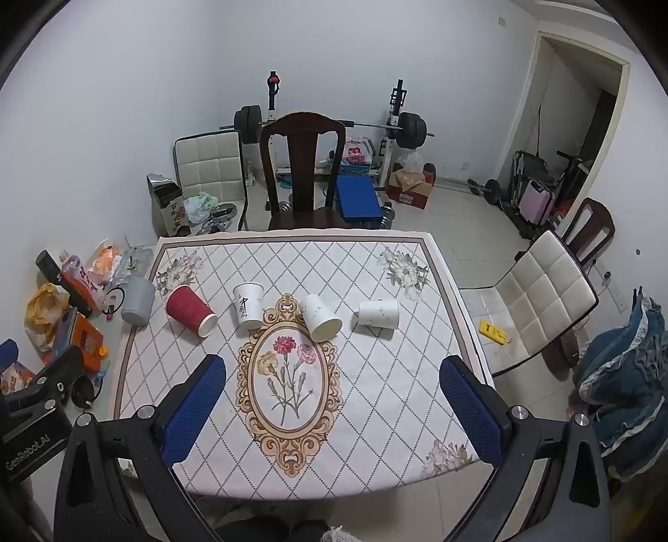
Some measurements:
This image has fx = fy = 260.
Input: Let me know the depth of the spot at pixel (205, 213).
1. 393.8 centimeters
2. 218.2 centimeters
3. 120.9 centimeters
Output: 3
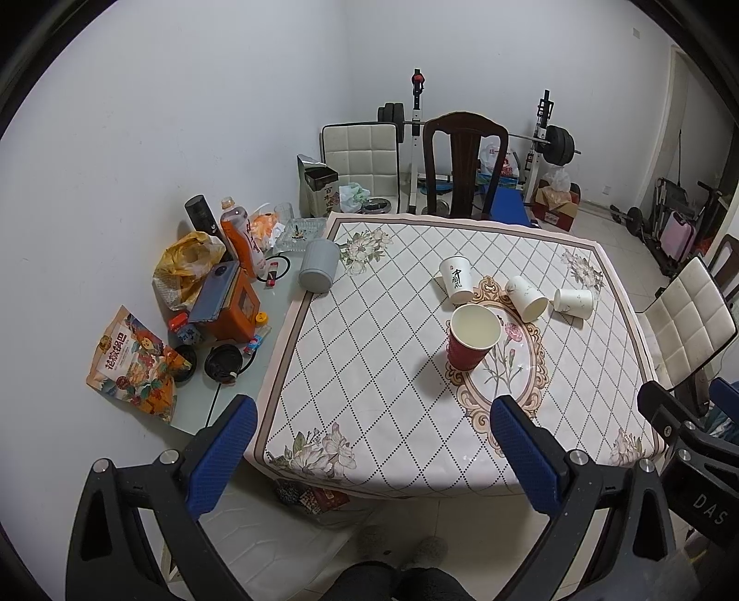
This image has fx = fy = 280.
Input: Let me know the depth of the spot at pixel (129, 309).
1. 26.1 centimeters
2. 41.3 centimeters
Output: 2
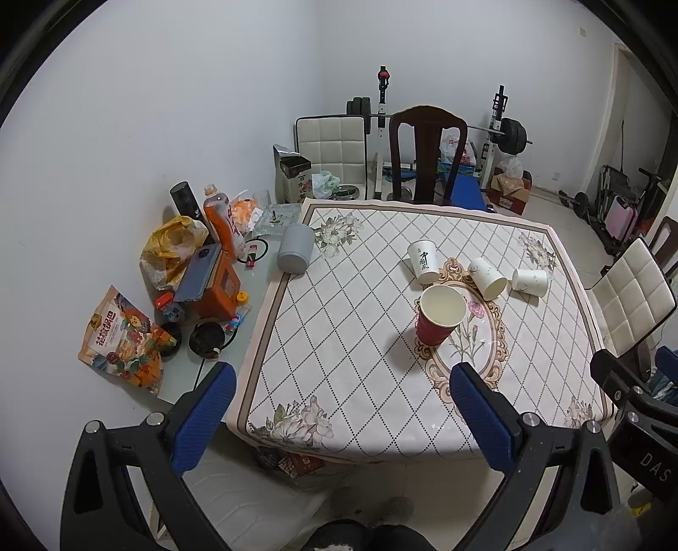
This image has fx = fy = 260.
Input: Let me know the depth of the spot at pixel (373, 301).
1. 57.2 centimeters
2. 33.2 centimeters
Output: 1
